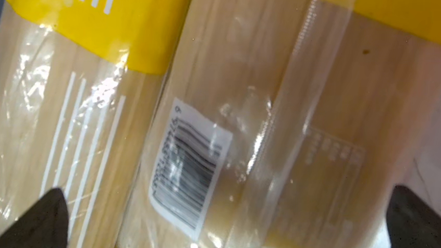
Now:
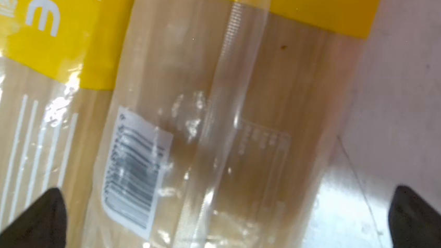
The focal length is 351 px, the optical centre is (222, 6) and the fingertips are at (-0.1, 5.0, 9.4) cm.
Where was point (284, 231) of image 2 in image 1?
out of view
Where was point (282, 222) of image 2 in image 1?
[347, 242]
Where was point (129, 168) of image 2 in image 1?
[182, 164]
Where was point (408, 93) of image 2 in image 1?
out of view
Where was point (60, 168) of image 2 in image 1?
[104, 150]
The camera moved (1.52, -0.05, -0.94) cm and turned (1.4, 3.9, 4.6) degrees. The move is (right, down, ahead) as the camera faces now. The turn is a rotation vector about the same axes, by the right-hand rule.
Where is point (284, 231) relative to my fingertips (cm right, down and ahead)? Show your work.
Match in image 1: out of view, so can't triangulate
Depth by eye ≈ 11.3 cm
Right of the camera ≈ 2.0 cm
Down from the camera ≈ 6.8 cm
Offset = (right, down, depth) − fingertips = (2.0, 6.8, 11.3) − (-0.1, 5.0, 9.4) = (2.1, 1.8, 1.9) cm
Between the fingers? no
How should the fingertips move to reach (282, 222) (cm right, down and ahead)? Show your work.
Match in image 1: (347, 242)
Lens distortion: small
With the camera's turn undone = (347, 242) rotated by (-1.4, -3.9, -4.6) degrees = (341, 239)
Disparity in x = 341 − 282 = 59 px
Pixels from centre = 341 − 222 = 119 px
Depth = (focal length × move right − pixels from centre × move ahead) / disparity = (351 × 1.52 − 119 × (-0.94)) / 59 = (533.52 − (-111.86)) / 59 = 645.38 / 59 = 10.9 cm
Right of the camera ≈ 1.9 cm
Down from the camera ≈ 6.3 cm
Offset = (right, down, depth) − fingertips = (1.9, 6.3, 10.9) − (-0.1, 5.0, 9.4) = (2.0, 1.3, 1.5) cm
Between the fingers? maybe
